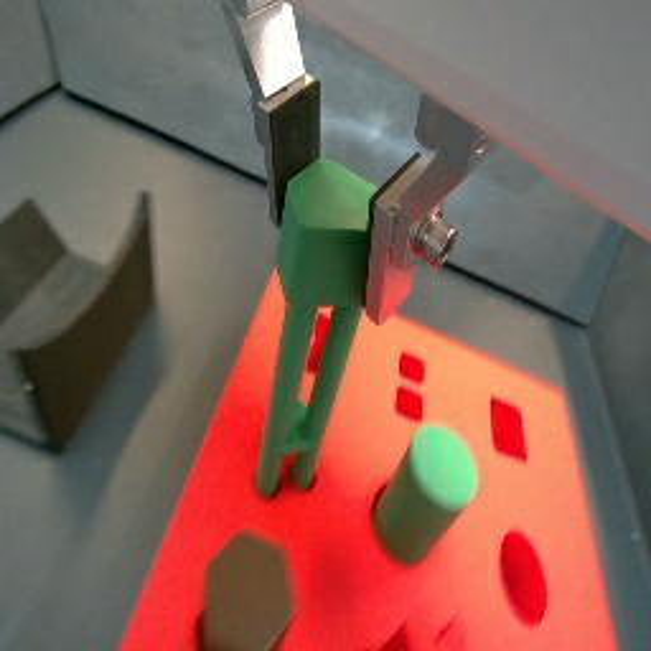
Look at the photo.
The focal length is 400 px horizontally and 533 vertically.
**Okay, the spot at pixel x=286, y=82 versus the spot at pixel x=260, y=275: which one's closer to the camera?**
spot at pixel x=286, y=82

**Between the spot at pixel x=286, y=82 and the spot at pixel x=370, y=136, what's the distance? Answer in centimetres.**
33.2

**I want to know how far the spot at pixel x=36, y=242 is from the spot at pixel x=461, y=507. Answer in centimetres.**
32.6

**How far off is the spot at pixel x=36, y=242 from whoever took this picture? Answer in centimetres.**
30.2

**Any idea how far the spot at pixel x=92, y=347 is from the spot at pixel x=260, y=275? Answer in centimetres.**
15.5

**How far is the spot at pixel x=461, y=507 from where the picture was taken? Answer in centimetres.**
17.2

